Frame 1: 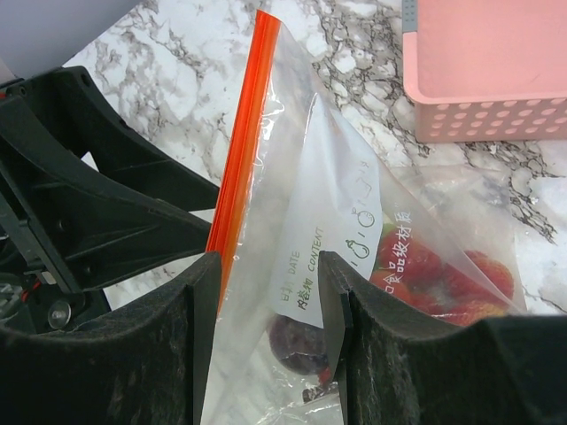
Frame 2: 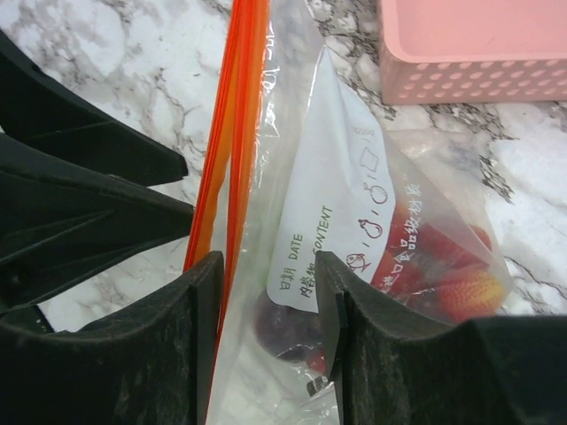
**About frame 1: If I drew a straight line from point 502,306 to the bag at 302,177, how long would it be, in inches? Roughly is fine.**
6

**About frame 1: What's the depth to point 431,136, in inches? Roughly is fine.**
12

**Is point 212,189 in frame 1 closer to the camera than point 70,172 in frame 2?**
no

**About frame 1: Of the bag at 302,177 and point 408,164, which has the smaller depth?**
bag at 302,177

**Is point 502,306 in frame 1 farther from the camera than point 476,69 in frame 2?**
no

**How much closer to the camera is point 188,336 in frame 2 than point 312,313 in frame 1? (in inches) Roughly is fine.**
4

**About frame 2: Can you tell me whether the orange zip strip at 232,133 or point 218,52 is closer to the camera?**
orange zip strip at 232,133

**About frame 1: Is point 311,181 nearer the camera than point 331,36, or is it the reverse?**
point 311,181

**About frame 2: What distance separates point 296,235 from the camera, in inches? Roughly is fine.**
6

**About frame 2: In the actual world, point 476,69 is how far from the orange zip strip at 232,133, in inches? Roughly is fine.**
8

